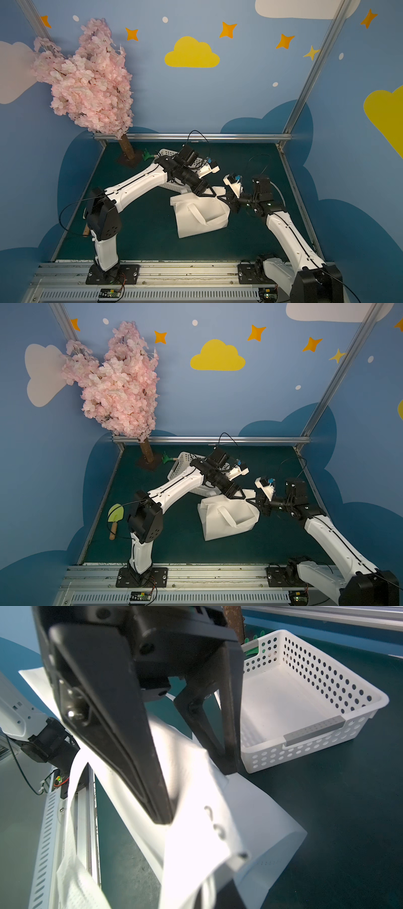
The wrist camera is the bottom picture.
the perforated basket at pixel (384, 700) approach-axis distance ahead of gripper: 18 cm
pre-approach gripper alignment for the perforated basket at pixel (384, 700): 26 cm to the right / 4 cm up
